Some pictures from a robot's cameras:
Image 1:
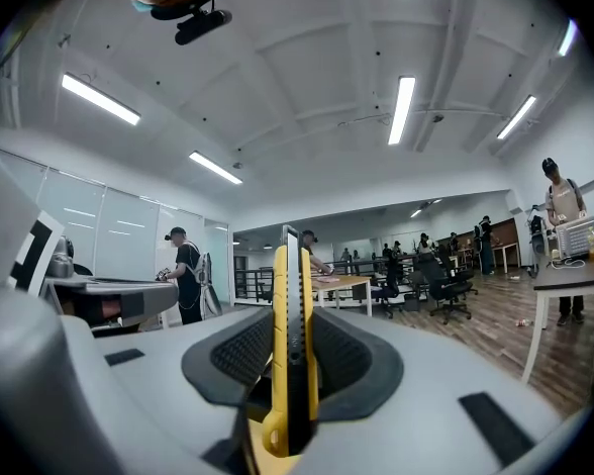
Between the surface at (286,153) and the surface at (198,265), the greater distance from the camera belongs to the surface at (286,153).
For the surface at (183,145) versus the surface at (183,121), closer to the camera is the surface at (183,121).
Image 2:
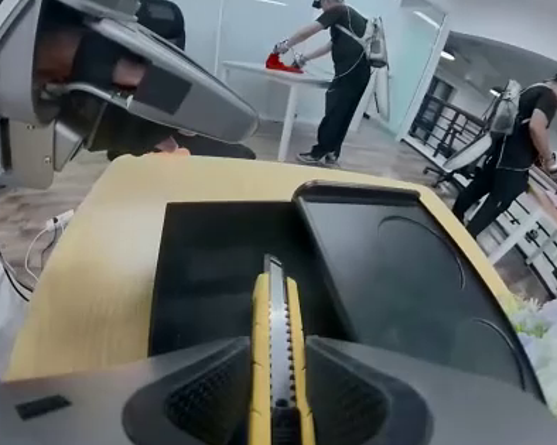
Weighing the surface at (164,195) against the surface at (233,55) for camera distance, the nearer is the surface at (164,195).
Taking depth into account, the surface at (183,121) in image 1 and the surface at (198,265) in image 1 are 272 cm apart.
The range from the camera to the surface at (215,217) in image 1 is 401 cm.
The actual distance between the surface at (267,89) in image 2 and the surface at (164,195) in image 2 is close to 311 cm.
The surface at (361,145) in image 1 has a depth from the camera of 340 cm.
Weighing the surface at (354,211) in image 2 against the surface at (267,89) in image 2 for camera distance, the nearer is the surface at (354,211) in image 2.
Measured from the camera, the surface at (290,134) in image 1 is 305 cm away.
